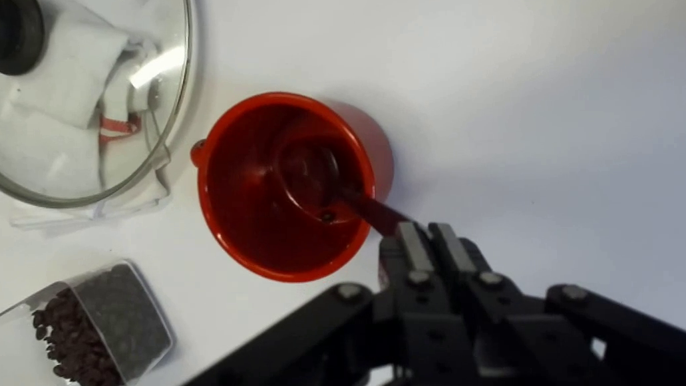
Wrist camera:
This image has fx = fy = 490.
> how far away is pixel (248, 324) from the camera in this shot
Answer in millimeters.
349 millimeters.
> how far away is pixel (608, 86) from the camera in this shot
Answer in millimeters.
251 millimeters.
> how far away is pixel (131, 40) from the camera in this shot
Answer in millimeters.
318 millimeters.
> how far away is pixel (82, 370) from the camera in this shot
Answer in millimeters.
356 millimeters.
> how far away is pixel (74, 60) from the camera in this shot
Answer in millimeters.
317 millimeters.
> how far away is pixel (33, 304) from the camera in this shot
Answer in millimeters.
388 millimeters.
